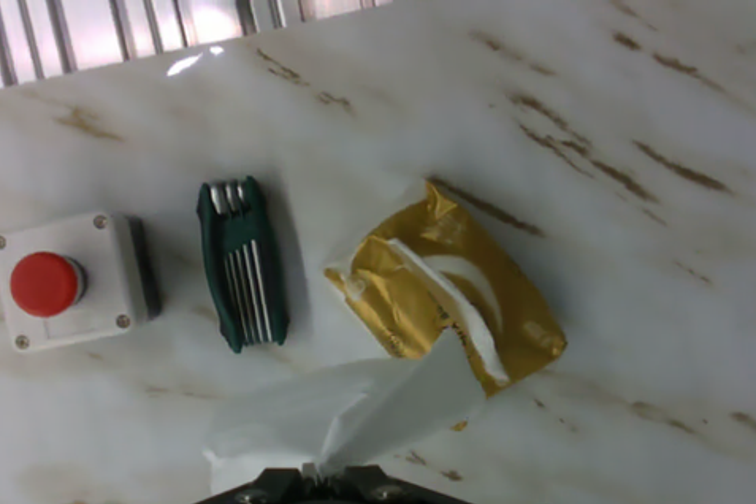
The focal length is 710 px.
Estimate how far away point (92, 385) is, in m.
0.475
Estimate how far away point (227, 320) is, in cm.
45.1
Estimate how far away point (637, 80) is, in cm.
47.1
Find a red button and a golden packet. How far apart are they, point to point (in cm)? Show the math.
Red button: at (46, 279), depth ≈ 37.6 cm
Golden packet: at (427, 278), depth ≈ 41.5 cm
Gap across the image ≈ 20.4 cm
Depth gap = 41.5 − 37.6 = 3.9 cm
Total distance = √(gap across the image² + depth gap²) = √(20.4² + 3.9²) = 20.8 cm
